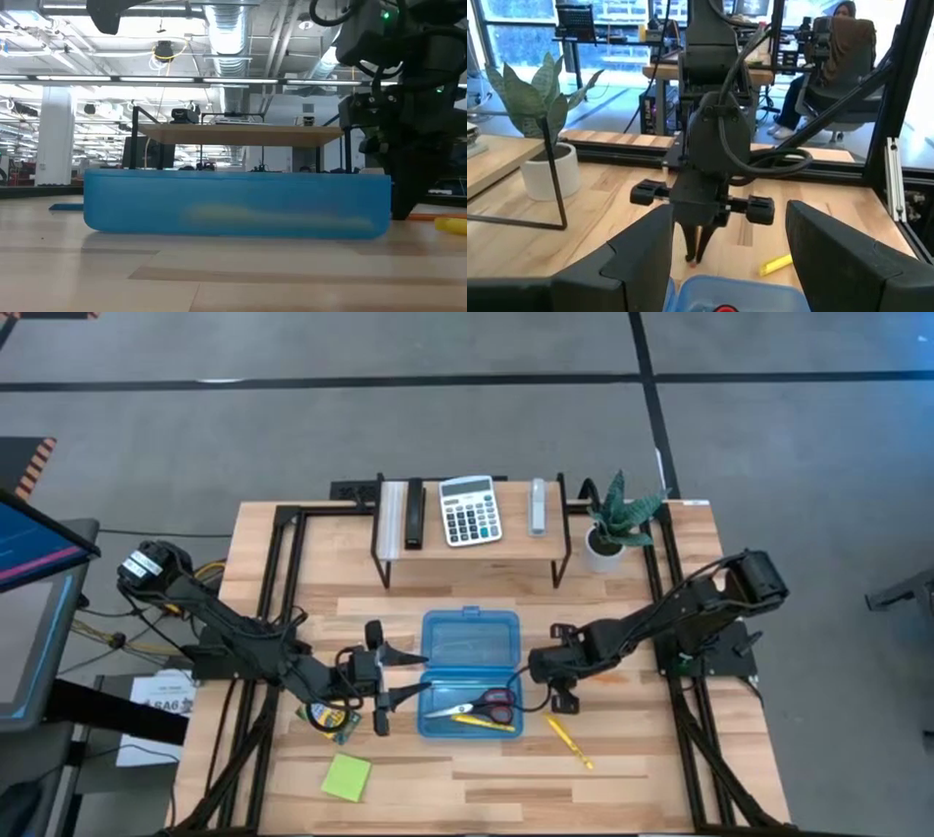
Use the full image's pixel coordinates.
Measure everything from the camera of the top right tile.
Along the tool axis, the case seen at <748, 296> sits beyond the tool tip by 0.184 m.
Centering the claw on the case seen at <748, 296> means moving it 0.044 m to the right and 0.207 m down.
